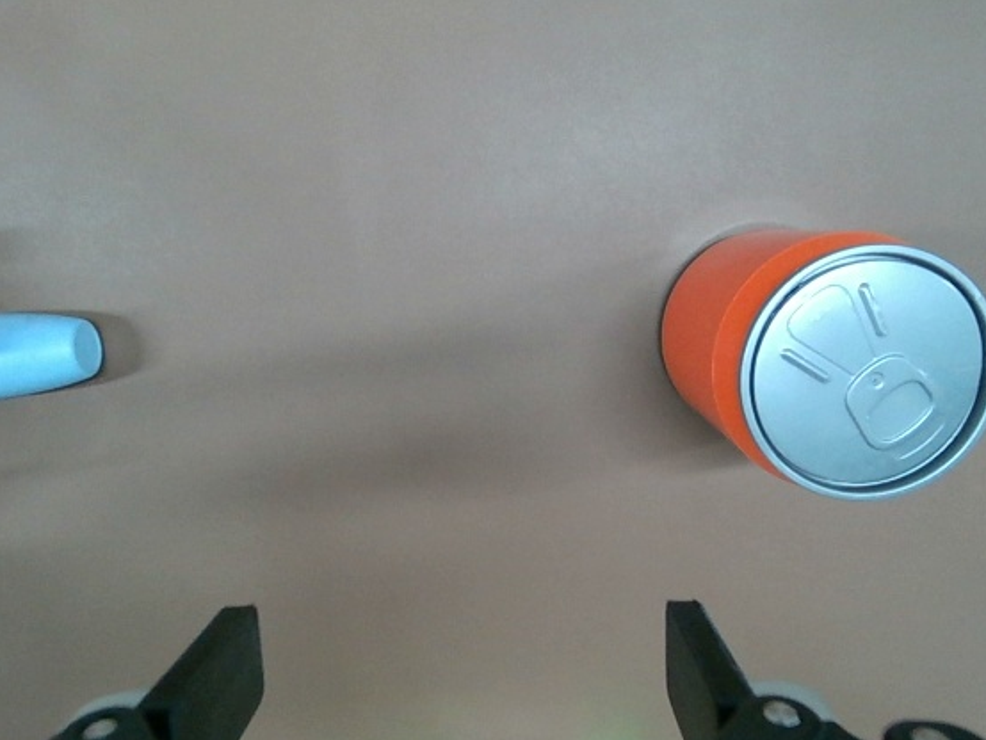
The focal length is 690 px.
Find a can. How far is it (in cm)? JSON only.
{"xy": [839, 351], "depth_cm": 43.1}
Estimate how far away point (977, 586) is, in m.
0.678
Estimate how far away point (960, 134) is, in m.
0.594
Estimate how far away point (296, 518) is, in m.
0.673
